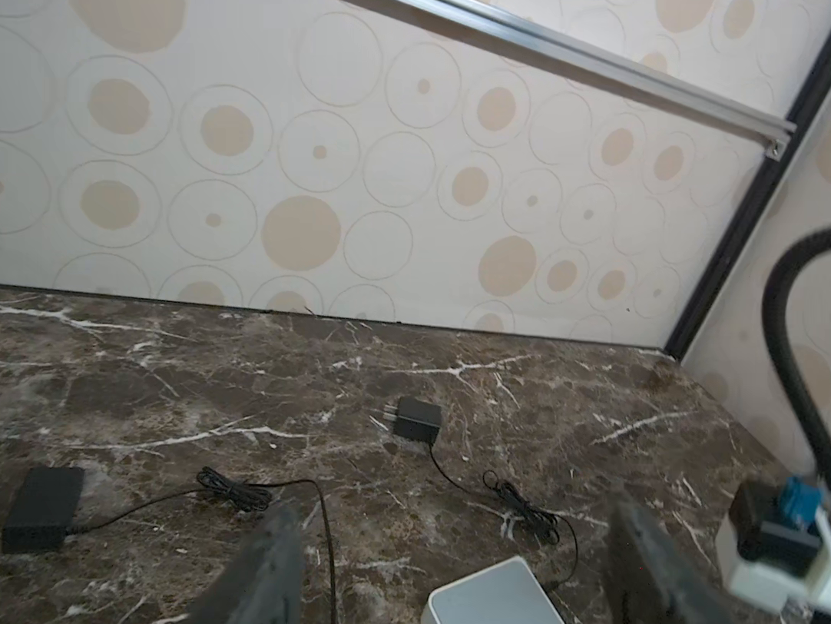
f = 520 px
Which direction should a lid resting on the black adapter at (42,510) be shifted in the image to cover the plug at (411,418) instead, left or right?
Right.
To move the black adapter off the picture by the shortest route, should it be slid left or right?
Left.
Dragging both straight at the camera, does the plug reach it before the black adapter?
No.
If the rule is 'grab the black adapter unless it is closer to the camera than the plug', should the black adapter be grabbed?
No.
